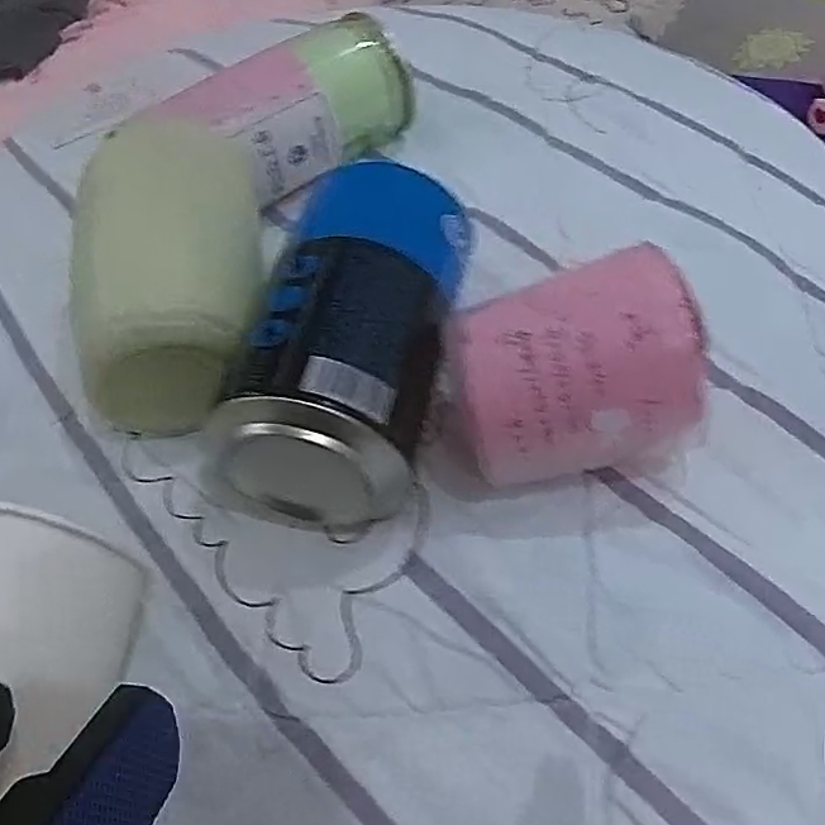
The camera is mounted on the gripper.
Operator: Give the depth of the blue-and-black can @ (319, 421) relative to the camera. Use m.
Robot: 0.203m
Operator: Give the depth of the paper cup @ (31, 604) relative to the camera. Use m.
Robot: 0.176m
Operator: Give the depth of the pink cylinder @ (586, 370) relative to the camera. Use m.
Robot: 0.211m
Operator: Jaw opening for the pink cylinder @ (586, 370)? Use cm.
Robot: 7.0cm
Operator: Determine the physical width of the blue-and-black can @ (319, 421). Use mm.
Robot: 56mm
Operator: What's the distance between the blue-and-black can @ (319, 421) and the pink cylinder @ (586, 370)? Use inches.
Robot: 2.9in
